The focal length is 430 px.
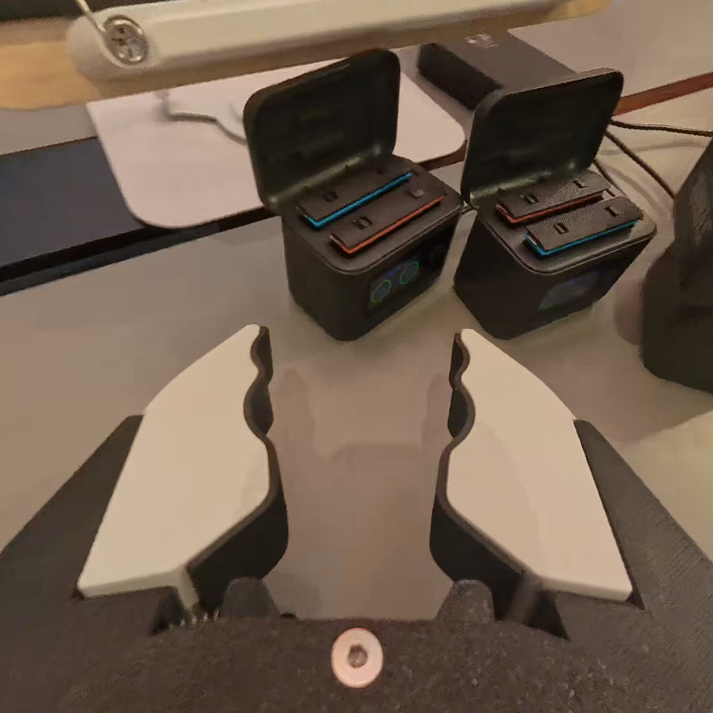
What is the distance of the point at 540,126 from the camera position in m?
0.187

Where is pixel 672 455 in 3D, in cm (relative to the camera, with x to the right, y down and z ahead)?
(13.9, 4.3, 18.5)

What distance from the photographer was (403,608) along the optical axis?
0.147 m

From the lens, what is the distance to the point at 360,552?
15.6 centimetres

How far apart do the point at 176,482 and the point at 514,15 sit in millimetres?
236

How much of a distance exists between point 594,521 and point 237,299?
18.6 centimetres

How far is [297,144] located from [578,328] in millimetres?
163

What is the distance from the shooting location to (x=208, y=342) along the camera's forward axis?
0.202 metres

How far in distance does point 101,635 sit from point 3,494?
14.5cm

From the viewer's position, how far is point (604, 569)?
0.062 meters

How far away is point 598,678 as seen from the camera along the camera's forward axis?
0.047 meters

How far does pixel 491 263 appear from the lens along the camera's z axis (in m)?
0.190

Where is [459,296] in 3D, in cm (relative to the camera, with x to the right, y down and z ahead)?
(5.4, -3.1, 22.4)

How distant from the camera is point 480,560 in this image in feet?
0.218

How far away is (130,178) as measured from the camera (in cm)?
25.4

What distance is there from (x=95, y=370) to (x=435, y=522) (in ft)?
0.568

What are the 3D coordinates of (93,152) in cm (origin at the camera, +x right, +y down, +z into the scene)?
(-16.2, -12.6, 26.9)

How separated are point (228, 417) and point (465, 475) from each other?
4.9 centimetres
